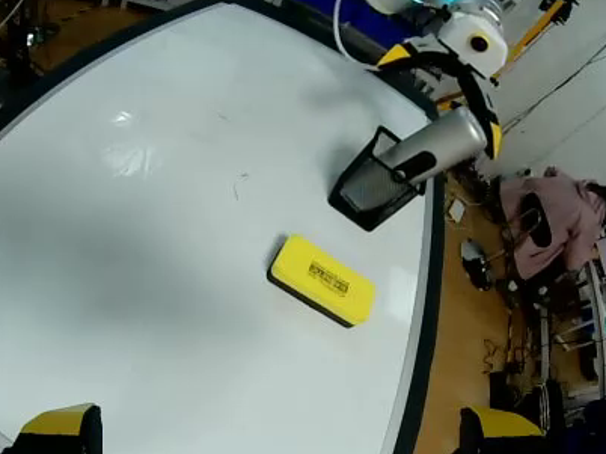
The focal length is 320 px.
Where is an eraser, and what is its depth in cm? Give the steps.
Pixel: (321, 279)
Opposite edges: (276, 252), (370, 312)
Span in the image = √((370 - 276)² + (312 - 252)²) = 112 px
Physical span ≈ 11.4 cm
Distance = focal length · physical span / span in the image = 320 · 11.4 / 112 = 32.6 cm
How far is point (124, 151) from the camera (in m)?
0.309
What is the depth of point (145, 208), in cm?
29.4
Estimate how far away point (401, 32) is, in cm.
127.8
